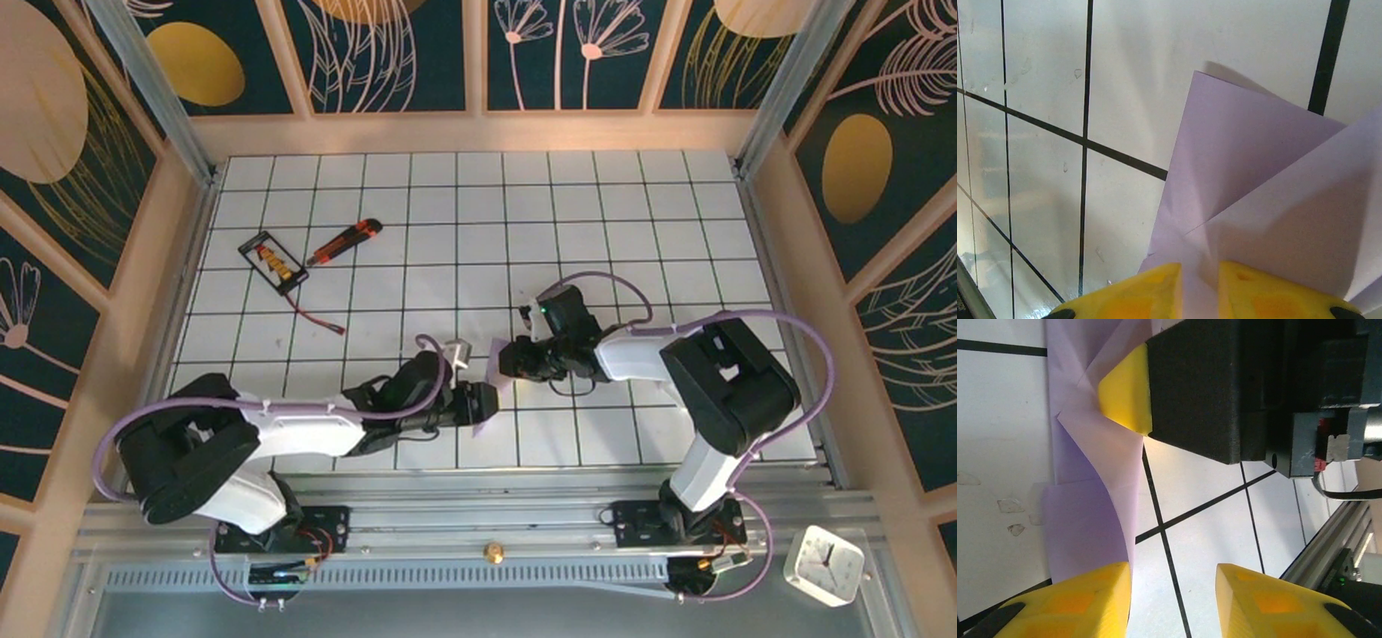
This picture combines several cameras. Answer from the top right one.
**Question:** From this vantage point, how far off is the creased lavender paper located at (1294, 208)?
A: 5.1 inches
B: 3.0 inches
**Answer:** B

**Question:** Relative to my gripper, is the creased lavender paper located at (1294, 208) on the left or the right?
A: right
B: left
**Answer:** A

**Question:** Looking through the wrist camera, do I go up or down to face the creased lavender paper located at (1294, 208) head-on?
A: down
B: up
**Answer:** B

